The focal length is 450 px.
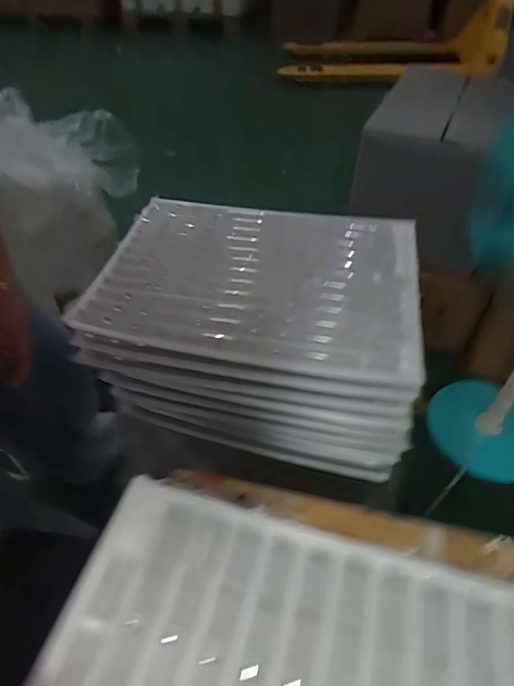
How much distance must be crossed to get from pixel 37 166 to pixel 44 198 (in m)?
0.066

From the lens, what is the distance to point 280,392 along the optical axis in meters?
0.602

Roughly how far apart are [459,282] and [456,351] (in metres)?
0.239

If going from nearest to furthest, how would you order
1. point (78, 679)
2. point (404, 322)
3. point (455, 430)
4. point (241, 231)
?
point (78, 679), point (404, 322), point (241, 231), point (455, 430)

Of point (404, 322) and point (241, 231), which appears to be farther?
point (241, 231)

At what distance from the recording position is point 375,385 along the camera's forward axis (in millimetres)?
549

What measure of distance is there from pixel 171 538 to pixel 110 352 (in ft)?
1.138

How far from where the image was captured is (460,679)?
268 mm

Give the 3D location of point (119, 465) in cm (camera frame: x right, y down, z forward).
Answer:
(-28.9, 25.8, 95.0)

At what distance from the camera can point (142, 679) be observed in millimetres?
278

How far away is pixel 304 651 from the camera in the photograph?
0.921 ft

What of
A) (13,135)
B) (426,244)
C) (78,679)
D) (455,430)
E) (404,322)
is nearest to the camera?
(78,679)

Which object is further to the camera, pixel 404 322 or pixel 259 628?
pixel 404 322

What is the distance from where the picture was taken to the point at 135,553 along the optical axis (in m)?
0.323

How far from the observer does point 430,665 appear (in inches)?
10.76

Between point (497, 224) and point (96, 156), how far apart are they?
0.998 meters

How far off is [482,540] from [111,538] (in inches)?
10.81

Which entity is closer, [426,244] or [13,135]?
[13,135]

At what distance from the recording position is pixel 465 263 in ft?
4.136

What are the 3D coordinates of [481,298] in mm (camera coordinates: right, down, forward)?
(648, -128, 1305)

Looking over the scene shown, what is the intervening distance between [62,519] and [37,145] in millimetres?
798

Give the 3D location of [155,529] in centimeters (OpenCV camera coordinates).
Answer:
(-7.5, 13.7, 33.3)

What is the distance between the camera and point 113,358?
629mm
